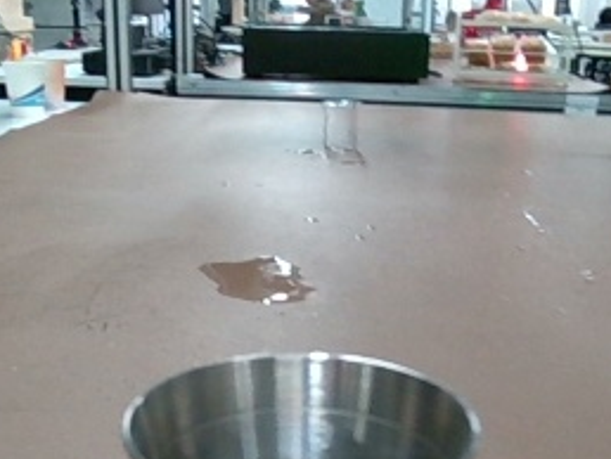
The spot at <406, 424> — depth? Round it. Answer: About 13 cm
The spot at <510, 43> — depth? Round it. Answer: About 262 cm
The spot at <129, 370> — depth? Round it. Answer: About 45 cm
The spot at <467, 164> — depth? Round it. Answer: About 114 cm
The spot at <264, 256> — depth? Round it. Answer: About 68 cm
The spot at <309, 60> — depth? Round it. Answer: About 242 cm
